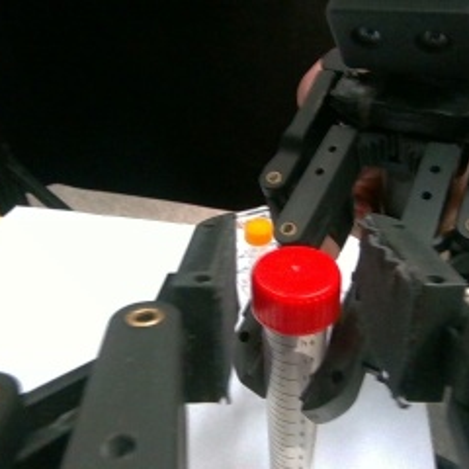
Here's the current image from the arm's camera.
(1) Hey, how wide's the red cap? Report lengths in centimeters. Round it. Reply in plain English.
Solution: The span of the red cap from edge to edge is 2 cm.
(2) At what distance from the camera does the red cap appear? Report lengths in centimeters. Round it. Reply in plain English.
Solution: The red cap is at a depth of 10 cm.
